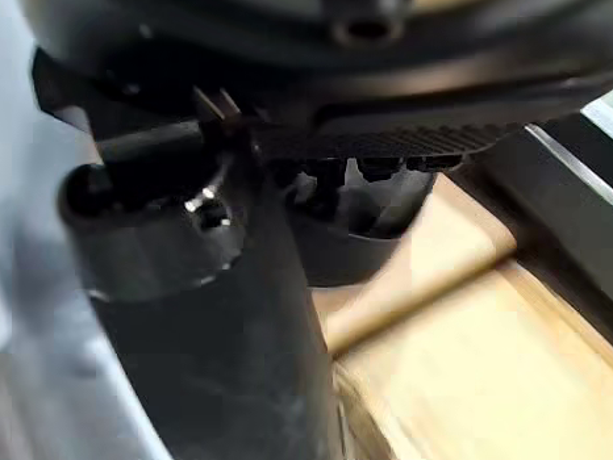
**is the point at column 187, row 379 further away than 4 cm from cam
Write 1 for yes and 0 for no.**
1

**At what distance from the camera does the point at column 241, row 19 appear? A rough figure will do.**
About 5 cm

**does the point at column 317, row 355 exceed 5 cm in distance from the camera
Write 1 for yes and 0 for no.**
1

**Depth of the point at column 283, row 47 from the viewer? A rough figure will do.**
About 5 cm

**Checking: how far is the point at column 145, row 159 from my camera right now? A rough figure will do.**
About 6 cm

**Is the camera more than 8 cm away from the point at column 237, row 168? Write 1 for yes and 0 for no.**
0

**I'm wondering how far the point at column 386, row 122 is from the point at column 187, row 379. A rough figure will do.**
About 5 cm

